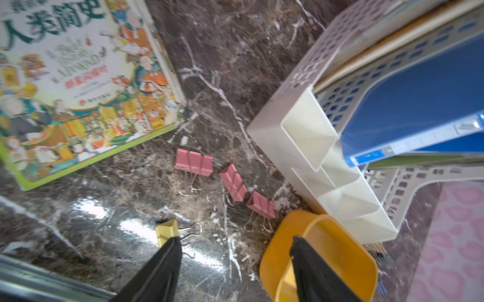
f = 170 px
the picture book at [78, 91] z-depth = 18.6 centimeters
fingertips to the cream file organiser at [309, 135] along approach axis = 19.3 centimeters
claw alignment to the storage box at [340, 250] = 23.3 centimeters right, 26.8 centimeters down
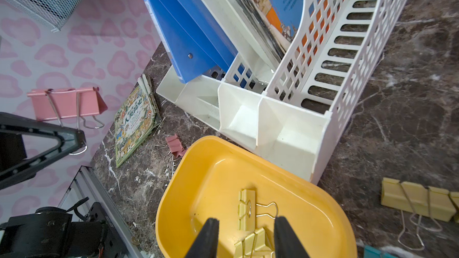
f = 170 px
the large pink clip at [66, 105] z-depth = 15.3 centimeters
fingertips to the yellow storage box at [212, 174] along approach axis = 18.5 centimeters
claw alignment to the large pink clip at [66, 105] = 15.7 centimeters left, 3.7 centimeters up
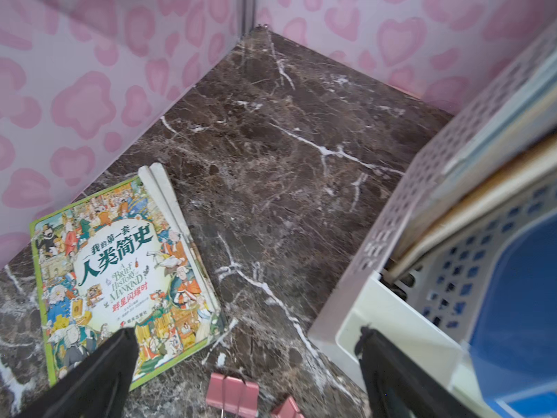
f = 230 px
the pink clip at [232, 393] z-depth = 23.5 centimeters
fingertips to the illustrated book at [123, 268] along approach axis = 16.2 centimeters
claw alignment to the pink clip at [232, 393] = 1.4 centimeters left, 17.3 centimeters down
